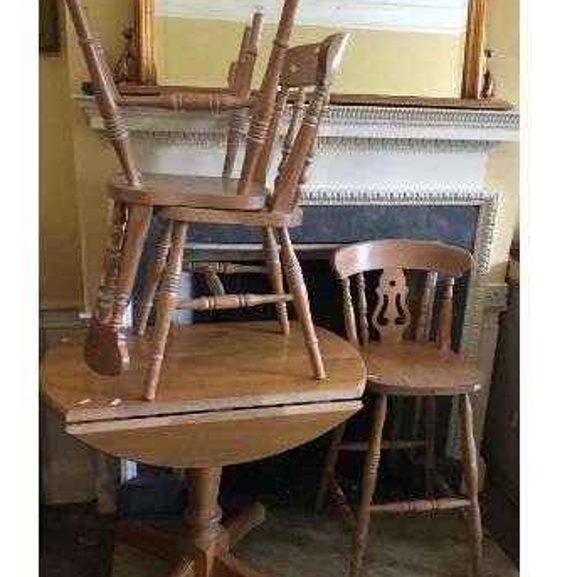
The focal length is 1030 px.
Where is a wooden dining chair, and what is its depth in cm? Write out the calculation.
Location: (275, 209)
Edges: (150, 397), (335, 34)
Size in pixels = √((335 - 150)² + (397 - 34)²) = 407 px
True size ≈ 99.0 cm
Depth = focal length · true size / size in pixels = 1030 · 99.0 / 407 = 250.5 cm
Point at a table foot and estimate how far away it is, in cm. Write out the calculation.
Location: (148, 540)
Edges: (115, 525), (182, 554)
Size in pixels = √((182 - 115)² + (554 - 525)²) = 73 px
True size ≈ 21.7 cm
Depth = focal length · true size / size in pixels = 1030 · 21.7 / 73 = 306.2 cm
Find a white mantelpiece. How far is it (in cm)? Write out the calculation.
Location: (362, 170)
Edges: (76, 96), (493, 207)
Size in pixels = √((493 - 76)² + (207 - 96)²) = 432 px
True size ≈ 128.1 cm
Depth = focal length · true size / size in pixels = 1030 · 128.1 / 432 = 305.4 cm
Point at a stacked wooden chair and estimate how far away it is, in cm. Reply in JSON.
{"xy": [209, 192], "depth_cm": 247.6}
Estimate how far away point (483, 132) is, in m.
3.038
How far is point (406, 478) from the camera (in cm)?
349.9
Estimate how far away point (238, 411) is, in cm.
257.4
